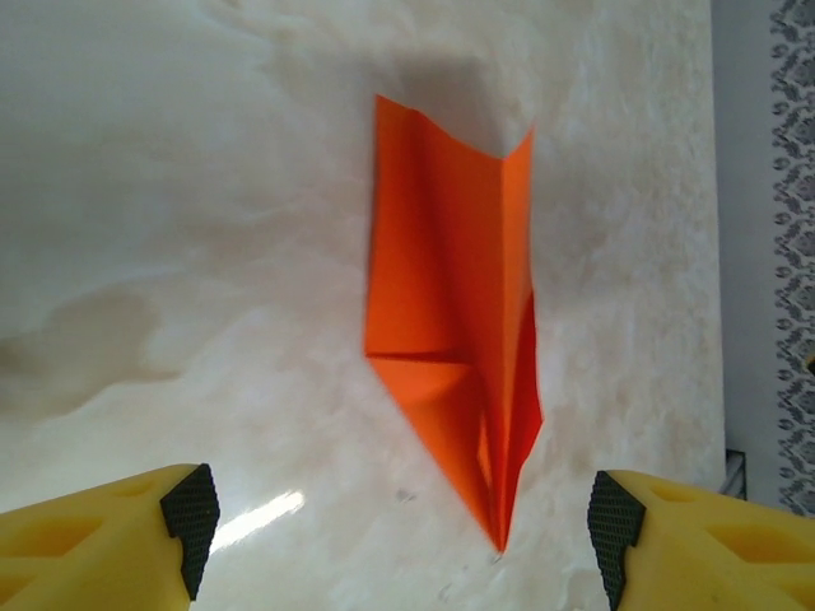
Prompt: How far do the fingertips need to slide left or right to match up with the orange paper near 451,304 in mm?
Response: right by 20mm

Prompt: Estimate how much forward motion is left before the fingertips come level with the orange paper near 451,304.
A: 60mm
B: 118mm
C: 233mm
Response: B

